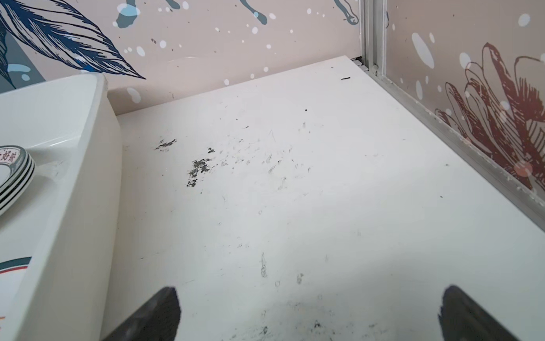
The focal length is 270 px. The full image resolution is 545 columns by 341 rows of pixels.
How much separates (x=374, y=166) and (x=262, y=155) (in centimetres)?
13.6

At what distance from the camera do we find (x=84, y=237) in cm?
21.1

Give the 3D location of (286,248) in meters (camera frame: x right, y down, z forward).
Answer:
(0.014, 0.062, 0.235)

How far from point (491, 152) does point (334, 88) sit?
0.759ft

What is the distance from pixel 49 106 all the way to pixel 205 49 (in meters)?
0.239

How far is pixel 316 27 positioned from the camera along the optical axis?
478 millimetres

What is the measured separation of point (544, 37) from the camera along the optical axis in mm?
187

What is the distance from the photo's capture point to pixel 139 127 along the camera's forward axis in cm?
46.3

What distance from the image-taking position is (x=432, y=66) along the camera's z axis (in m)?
0.345

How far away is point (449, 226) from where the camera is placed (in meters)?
0.207

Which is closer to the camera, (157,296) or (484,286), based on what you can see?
(157,296)

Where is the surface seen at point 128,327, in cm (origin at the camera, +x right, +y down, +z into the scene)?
(-3.8, 4.0, 8.3)

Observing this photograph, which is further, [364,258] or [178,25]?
[178,25]

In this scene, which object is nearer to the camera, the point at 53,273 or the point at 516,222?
the point at 53,273

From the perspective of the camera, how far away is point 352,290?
7.72 inches

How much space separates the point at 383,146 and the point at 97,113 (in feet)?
0.998

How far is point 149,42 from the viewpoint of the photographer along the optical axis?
47.0 centimetres

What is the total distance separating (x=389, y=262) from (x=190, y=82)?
1.486ft

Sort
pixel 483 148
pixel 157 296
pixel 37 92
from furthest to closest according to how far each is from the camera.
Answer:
pixel 37 92, pixel 483 148, pixel 157 296

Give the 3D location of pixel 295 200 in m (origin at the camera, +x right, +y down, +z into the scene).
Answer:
(0.025, 0.027, 0.271)

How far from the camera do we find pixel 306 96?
16.30 inches

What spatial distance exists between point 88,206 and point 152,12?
35.0cm

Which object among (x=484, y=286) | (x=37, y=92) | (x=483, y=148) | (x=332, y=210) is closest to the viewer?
(x=484, y=286)
